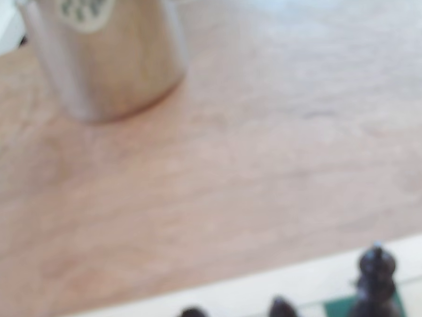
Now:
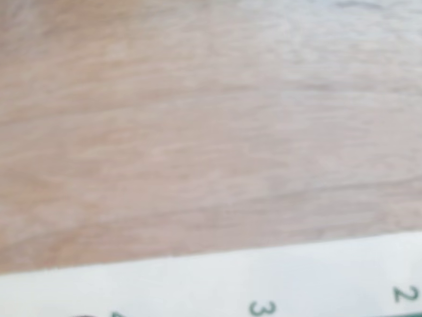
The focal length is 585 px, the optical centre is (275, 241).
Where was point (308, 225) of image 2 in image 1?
[300, 254]
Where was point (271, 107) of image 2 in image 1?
[273, 190]
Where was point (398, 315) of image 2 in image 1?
[350, 293]
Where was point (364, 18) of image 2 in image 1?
[324, 122]
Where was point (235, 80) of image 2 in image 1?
[250, 177]
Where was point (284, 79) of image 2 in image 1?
[278, 172]
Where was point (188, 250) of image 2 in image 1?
[236, 276]
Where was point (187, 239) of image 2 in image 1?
[235, 270]
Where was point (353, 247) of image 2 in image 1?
[325, 262]
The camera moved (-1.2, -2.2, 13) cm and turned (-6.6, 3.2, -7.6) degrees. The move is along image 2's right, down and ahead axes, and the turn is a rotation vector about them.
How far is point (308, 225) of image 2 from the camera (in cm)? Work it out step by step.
In image 1: (300, 254)
Lens distortion: small
Without the rotation = (300, 254) rotated by (6.6, -3.2, 7.6) degrees = (270, 188)
Parallax in x = 270 − 308 = -38 px
Pixels from centre = 270 − 275 = -5 px
Depth = (focal length × move right − pixels from centre × move ahead) / parallax = (585 × (-1.2) − (-5) × 13) / (-38) = (-702 − (-65)) / (-38) = -637 / (-38) = 16.8 cm
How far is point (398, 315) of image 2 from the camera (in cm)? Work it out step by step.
In image 1: (350, 293)
Lens distortion: small
Without the rotation = (350, 293) rotated by (6.6, -3.2, 7.6) degrees = (314, 233)
Parallax in x = 314 − 398 = -84 px
Pixels from centre = 314 − 275 = 39 px
Depth = (focal length × move right − pixels from centre × move ahead) / parallax = (585 × (-1.2) − 39 × 13) / (-84) = (-702 − 507) / (-84) = -1209 / (-84) = 14.4 cm
